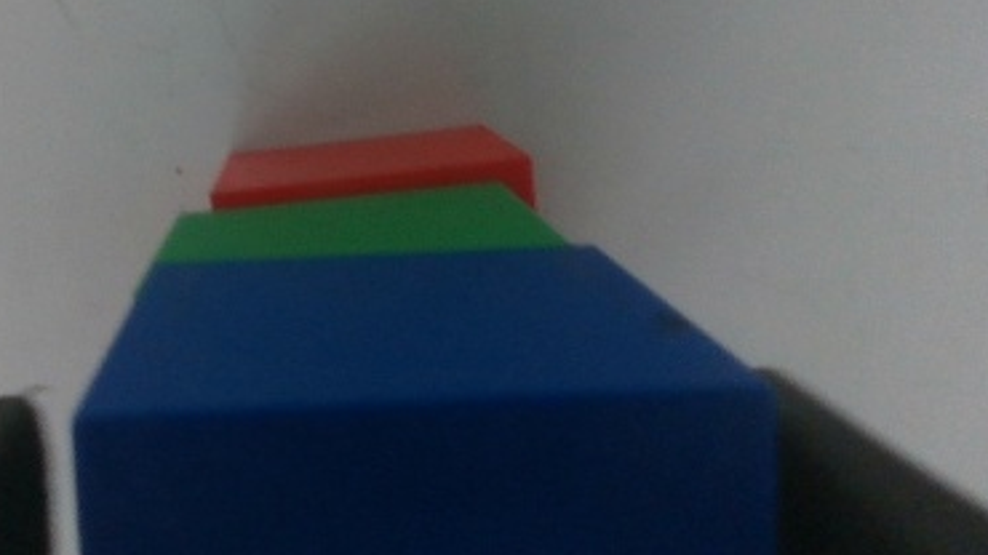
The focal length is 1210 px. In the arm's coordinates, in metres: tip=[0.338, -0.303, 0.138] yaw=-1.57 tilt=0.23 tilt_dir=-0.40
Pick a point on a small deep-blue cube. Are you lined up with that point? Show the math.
Small deep-blue cube: at (436, 444)
Spot straight below the gripper: (389, 475)
Offset right in the image ≈ 0.002 m
Offset up in the image ≈ 0.011 m
Image right, in the arm's axes = (cos(yaw), sin(yaw)) = (cos(-1.57), sin(-1.57)) = (0.001, -1.000)
Image up, in the arm's axes = (-sin(yaw), cos(yaw)) = (1.000, 0.001)
Move = offset right × image right + offset up × image up = 0.002 × (0.001, -1.000) + 0.011 × (1.000, 0.001) = (0.011, -0.002) m
Target = tip + move = (0.338, -0.303) + (0.011, -0.002) = (0.349, -0.305) m
Distance to move = √(0.011² + (-0.002)²) = 0.011 m
Lined up (within 0.02 m)? 0.011 < 0.02, so yes
